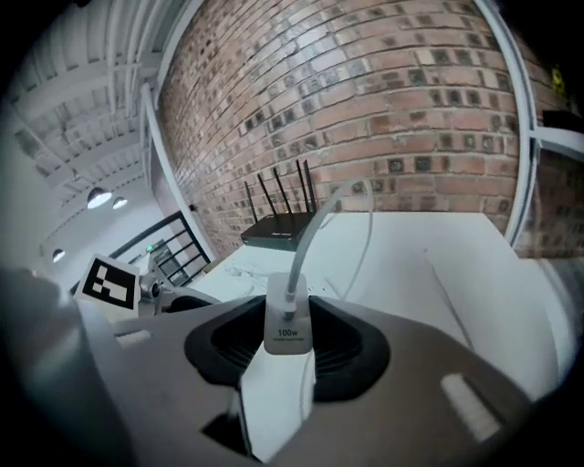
lens-to-point (227, 172) distance:
76 centimeters
lens-to-point (313, 250) distance:
36 centimeters
lens-to-point (174, 232) distance:
132 centimeters
lens-to-point (208, 163) distance:
83 centimeters
lens-to-point (278, 170) distance:
56 centimeters
lens-to-point (349, 117) distance:
32 centimeters
depth of point (201, 251):
148 centimeters
